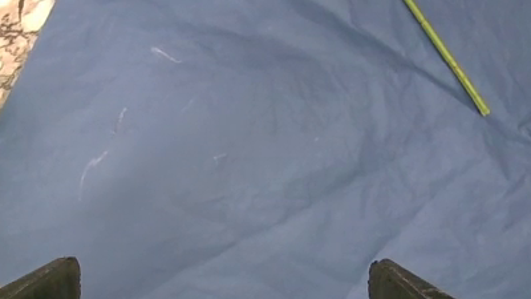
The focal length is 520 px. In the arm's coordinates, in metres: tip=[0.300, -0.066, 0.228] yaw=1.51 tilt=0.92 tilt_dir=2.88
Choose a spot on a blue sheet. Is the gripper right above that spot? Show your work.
Blue sheet: at (232, 126)
Going straight down, the gripper lands at: (153, 240)
Error right in the image ≈ 0.054 m
Error up in the image ≈ 0.078 m
Image right, in the arm's axes = (cos(yaw), sin(yaw)) = (cos(1.51), sin(1.51)) = (0.061, 0.998)
Image up, in the arm's axes = (-sin(yaw), cos(yaw)) = (-0.998, 0.061)
Move = error right × image right + error up × image up = 0.054 × (0.061, 0.998) + 0.078 × (-0.998, 0.061) = (-0.075, 0.059) m
Target = tip + move = (0.300, -0.066) + (-0.075, 0.059) = (0.225, -0.007) m
Length of the move = √((-0.075)² + 0.059²) = 0.095 m
Lined up (within 0.02 m)? 0.095 ≥ 0.02, so no
